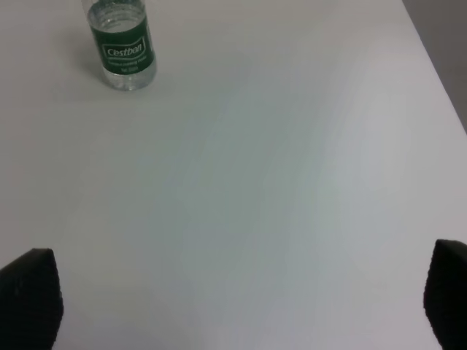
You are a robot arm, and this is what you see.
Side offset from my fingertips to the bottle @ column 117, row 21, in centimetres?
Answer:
10.2 centimetres to the left.
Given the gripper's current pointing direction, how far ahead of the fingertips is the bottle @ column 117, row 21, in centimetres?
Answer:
35.0 centimetres.
